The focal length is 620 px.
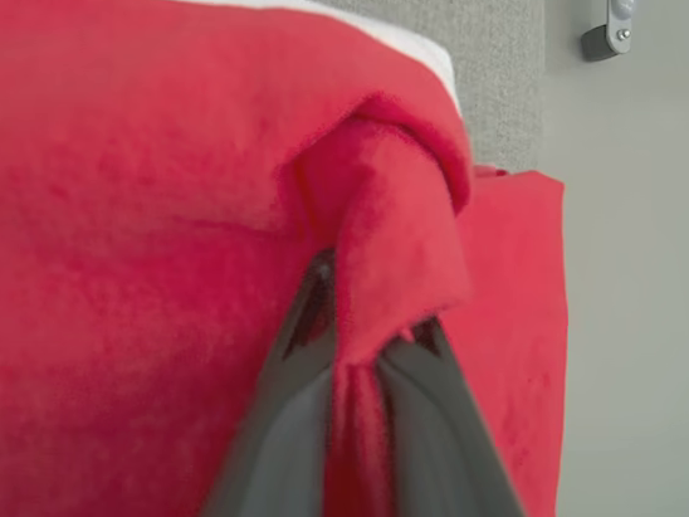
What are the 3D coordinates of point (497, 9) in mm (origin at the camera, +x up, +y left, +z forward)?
(101, -62, 247)

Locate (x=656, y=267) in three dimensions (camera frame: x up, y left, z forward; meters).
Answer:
(-0.011, -0.390, 0.790)

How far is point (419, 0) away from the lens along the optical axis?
22.1cm

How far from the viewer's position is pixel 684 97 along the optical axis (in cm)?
82.5

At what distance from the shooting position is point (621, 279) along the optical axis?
2.488ft

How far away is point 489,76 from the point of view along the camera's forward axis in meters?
0.240

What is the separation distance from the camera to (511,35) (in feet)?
0.825

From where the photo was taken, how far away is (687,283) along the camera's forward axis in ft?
2.697

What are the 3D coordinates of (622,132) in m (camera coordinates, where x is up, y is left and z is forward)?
(0.161, -0.354, 0.792)

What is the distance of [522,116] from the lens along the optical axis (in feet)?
0.825

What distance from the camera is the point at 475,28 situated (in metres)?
0.238

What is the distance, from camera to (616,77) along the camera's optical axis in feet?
2.689
